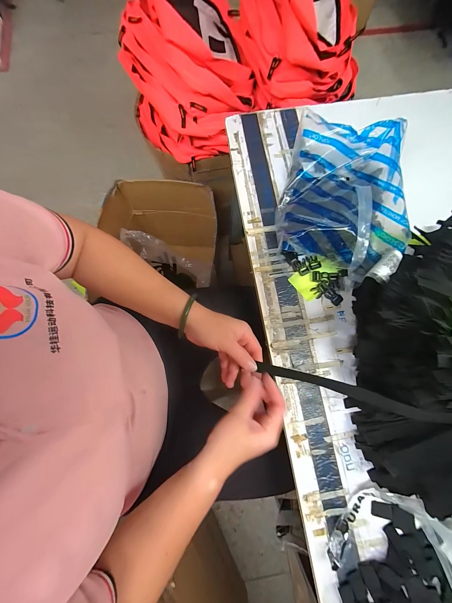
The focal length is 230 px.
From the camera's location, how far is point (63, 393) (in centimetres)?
20.4

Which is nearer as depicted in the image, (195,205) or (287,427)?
(287,427)

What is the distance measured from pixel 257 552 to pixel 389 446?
1117mm

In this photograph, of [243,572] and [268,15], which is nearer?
[268,15]

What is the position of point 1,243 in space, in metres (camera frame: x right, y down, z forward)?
(-0.189, -0.049, 0.198)

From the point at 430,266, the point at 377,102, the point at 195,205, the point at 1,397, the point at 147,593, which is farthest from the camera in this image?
the point at 195,205

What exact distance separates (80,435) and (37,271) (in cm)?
16.0

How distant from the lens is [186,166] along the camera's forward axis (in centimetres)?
87.6

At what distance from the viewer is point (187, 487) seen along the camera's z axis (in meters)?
0.278

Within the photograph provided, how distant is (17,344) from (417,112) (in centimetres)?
99.6

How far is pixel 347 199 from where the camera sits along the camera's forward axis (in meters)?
0.422

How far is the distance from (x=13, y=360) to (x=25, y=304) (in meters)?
0.045

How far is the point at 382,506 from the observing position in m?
0.370

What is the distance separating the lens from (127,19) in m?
0.611

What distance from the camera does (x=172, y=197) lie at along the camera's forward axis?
951 millimetres

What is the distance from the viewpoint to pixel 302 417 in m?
0.399

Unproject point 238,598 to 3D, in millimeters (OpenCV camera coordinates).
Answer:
(44, 1058, 836)

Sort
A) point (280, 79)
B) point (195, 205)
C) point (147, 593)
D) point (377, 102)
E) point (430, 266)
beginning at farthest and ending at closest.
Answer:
point (195, 205), point (280, 79), point (377, 102), point (430, 266), point (147, 593)

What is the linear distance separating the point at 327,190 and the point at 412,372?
0.325m

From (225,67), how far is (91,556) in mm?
934

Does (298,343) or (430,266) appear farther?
(298,343)

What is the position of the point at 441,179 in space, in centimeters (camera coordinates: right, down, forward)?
(70.9, -40.2, 77.1)

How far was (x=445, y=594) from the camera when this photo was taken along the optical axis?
13.52 inches
